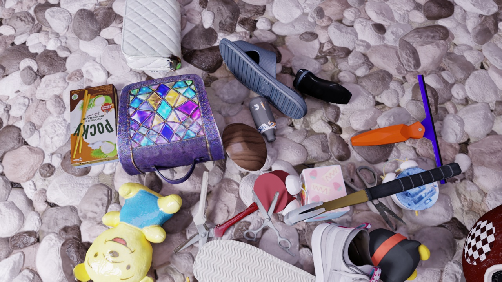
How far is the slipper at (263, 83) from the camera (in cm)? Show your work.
Edge pixels: (219, 44), (307, 107)
Actual size parallel to the image plane ≈ 25.6 cm
Apparent size = √((307 - 219)² + (107 - 44)²) = 108 px
Focal length ≈ 360 px
Depth = focal length × actual size / apparent size = 360 × 25.6 / 108 = 85.3 cm
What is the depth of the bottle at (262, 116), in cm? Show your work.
Edge pixels: (255, 97), (272, 141)
Actual size parallel to the image plane ≈ 11.0 cm
Apparent size = √((272 - 255)² + (141 - 97)²) = 47 px
Depth = focal length × actual size / apparent size = 360 × 11.0 / 47 = 84.3 cm
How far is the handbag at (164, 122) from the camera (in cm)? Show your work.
Edge pixels: (171, 76), (171, 183)
Actual size parallel to the image plane ≈ 23.2 cm
Apparent size = 183 - 76 = 107 px
Depth = focal length × actual size / apparent size = 360 × 23.2 / 107 = 78.1 cm
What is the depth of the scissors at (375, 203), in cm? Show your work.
Edge pixels: (357, 175), (405, 223)
Actual size parallel to the image plane ≈ 14.2 cm
Apparent size = √((405 - 357)² + (223 - 175)²) = 68 px
Depth = focal length × actual size / apparent size = 360 × 14.2 / 68 = 75.2 cm
